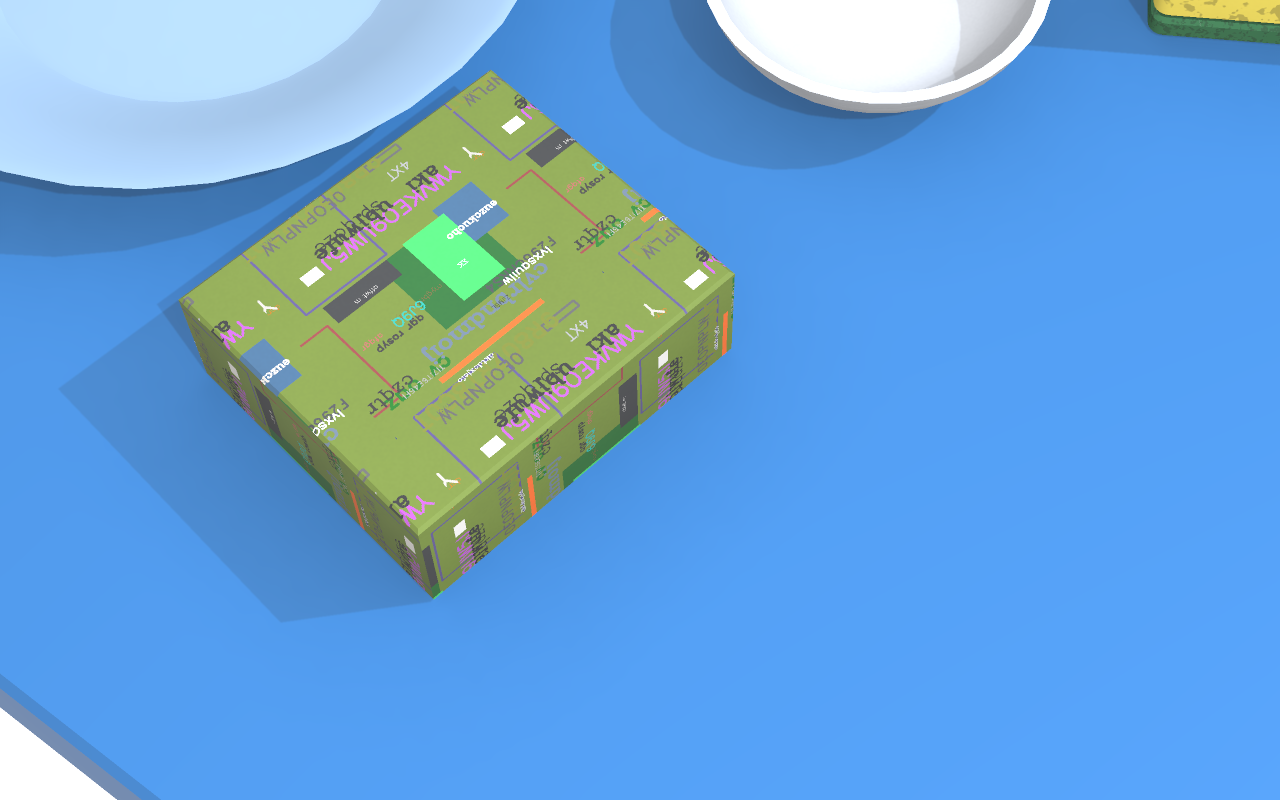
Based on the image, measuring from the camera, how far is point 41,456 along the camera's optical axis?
0.427 m

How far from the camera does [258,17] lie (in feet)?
1.578

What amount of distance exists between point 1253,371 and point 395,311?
0.597ft

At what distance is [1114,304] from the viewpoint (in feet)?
1.449

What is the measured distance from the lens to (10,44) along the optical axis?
476 mm

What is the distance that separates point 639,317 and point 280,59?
12.5 cm

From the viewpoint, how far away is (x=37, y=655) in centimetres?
40.4

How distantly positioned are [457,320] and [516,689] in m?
0.074

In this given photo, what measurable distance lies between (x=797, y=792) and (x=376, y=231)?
141mm

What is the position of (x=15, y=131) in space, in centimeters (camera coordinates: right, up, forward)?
(-13.8, 5.9, 44.9)

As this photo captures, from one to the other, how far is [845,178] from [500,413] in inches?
4.38

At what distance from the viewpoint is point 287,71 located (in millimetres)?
473

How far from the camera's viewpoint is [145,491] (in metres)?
0.422

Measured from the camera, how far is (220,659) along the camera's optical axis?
0.403m

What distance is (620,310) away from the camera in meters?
0.407

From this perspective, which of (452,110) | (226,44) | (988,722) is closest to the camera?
(988,722)

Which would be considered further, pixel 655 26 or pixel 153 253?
pixel 655 26

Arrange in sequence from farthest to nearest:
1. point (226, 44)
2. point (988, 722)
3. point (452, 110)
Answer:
point (226, 44) > point (452, 110) > point (988, 722)

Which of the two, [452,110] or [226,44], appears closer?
[452,110]

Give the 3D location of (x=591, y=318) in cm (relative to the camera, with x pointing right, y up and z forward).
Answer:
(-1.0, 1.6, 40.6)

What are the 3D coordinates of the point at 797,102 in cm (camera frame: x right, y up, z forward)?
(3.7, 6.9, 47.1)
